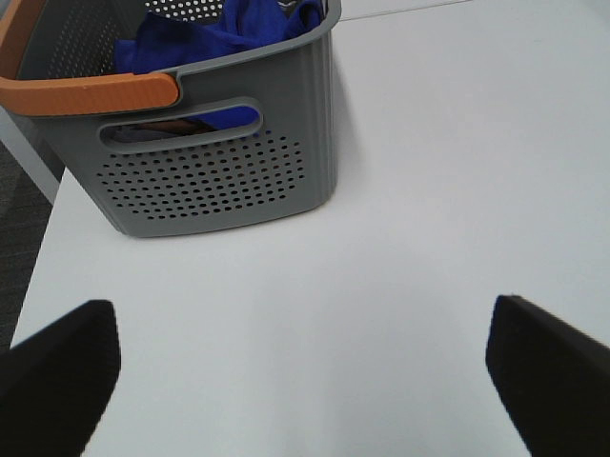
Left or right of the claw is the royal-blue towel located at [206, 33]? Left, judging by the image.
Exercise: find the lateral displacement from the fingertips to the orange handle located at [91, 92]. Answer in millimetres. 136 millimetres to the left or so.
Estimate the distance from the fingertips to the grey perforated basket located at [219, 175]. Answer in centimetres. Close to 29.1 centimetres.
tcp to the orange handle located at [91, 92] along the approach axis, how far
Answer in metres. Roughly 0.219 metres.
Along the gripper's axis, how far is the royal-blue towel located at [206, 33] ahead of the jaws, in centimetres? 42.3 centimetres from the fingertips.
